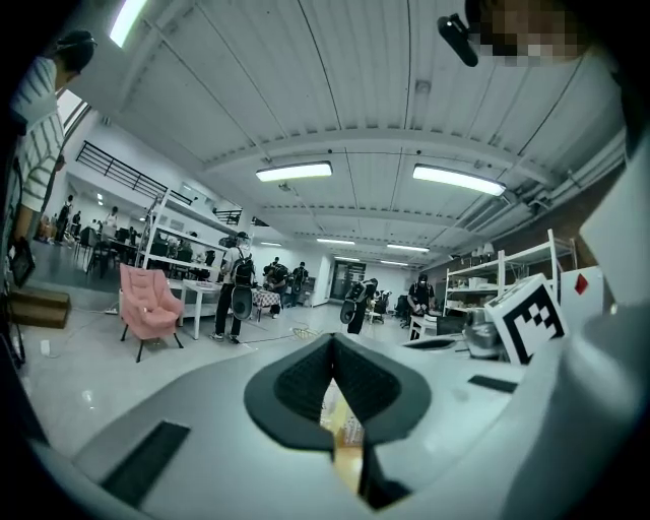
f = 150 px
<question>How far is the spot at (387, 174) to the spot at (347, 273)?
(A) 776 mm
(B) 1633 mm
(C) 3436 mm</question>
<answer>C</answer>
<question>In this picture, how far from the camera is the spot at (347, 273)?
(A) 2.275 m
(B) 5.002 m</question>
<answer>B</answer>
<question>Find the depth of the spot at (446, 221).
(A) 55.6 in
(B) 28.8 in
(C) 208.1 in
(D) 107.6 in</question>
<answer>D</answer>
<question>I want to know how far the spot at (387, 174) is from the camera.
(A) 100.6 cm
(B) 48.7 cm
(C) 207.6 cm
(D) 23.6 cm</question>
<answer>C</answer>
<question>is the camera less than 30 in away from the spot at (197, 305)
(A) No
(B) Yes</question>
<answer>A</answer>
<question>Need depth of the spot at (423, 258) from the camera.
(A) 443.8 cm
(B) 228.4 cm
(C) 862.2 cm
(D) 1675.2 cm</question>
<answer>A</answer>
